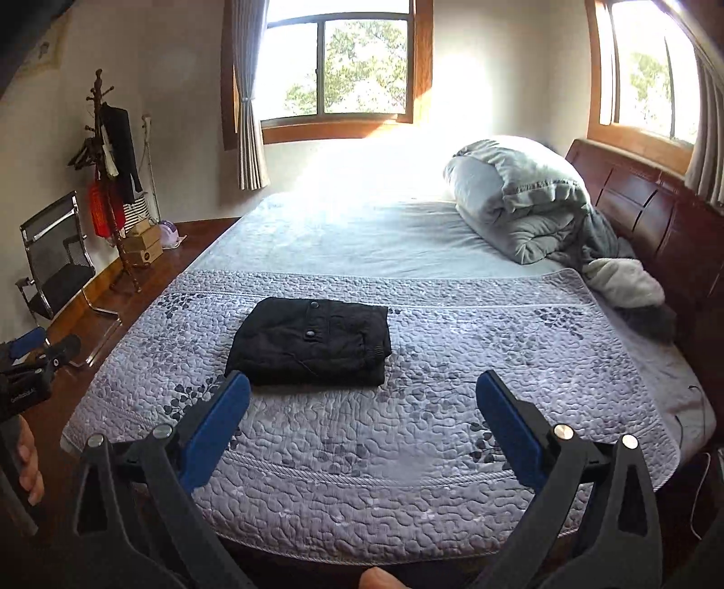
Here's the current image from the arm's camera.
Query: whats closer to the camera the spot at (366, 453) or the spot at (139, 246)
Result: spot at (366, 453)
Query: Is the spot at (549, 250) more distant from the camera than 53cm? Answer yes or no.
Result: Yes
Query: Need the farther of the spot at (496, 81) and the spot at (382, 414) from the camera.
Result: spot at (496, 81)
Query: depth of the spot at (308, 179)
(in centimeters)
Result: 207
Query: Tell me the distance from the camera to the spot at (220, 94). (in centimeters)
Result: 162
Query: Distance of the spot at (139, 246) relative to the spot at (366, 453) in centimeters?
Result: 249
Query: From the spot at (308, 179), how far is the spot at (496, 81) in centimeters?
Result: 177
